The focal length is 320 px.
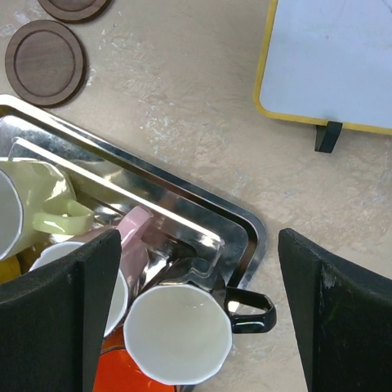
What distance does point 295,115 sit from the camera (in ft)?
0.983

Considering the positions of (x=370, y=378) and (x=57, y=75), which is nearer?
(x=370, y=378)

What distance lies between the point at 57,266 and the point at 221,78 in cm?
28.3

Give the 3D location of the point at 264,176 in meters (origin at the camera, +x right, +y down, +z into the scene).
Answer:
(0.073, -0.021, 0.338)

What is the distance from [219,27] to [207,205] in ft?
0.604

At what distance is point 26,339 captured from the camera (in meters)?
0.070

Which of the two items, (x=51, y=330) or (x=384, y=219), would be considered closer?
(x=51, y=330)

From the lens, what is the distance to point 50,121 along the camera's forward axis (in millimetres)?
348

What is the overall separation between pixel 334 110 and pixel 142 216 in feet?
0.647

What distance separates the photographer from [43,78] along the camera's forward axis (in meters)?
0.347

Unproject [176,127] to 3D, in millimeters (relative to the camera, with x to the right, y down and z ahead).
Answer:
(-21, -72, 343)

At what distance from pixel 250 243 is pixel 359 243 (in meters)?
0.115

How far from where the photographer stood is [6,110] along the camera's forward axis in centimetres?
35.5

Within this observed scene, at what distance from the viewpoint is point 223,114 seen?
33.7 centimetres

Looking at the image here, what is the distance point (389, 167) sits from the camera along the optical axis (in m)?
0.324

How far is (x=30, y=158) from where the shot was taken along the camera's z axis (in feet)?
1.185

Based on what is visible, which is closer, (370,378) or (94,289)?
(370,378)
